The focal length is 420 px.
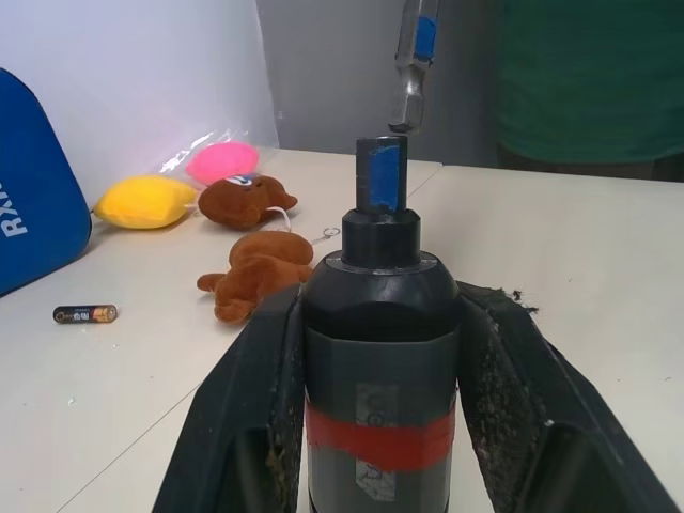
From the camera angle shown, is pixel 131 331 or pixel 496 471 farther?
pixel 131 331

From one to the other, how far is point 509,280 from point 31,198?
455 millimetres

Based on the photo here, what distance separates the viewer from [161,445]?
0.780 ft

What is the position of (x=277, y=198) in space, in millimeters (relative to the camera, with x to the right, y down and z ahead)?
(-73, -68, 489)

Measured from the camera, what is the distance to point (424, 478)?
3.54 inches

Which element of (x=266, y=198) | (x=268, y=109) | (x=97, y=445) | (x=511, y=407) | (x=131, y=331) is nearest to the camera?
(x=511, y=407)

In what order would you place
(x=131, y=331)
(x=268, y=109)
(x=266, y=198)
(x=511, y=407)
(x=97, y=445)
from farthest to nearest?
(x=268, y=109) > (x=266, y=198) > (x=131, y=331) > (x=97, y=445) > (x=511, y=407)

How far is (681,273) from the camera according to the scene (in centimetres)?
33.0

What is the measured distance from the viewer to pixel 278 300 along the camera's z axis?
8.7 centimetres

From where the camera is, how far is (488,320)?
0.07 m

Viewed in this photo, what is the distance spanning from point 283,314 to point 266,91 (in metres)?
0.89

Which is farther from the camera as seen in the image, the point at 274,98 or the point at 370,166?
the point at 274,98

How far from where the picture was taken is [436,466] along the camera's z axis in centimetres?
9.1

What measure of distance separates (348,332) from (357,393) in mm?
13

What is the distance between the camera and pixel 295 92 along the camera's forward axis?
34.34 inches

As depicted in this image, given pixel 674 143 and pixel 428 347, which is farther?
pixel 674 143

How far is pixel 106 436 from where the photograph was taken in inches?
9.72

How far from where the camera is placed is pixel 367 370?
80 mm

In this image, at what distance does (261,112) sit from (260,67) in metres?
0.09

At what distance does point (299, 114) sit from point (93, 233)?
20.13 inches

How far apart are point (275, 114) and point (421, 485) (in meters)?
0.92

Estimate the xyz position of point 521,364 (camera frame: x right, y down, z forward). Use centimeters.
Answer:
(2.8, 1.7, 6.5)

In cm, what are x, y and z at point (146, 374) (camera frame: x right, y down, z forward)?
(-13.4, 8.1, 29.1)
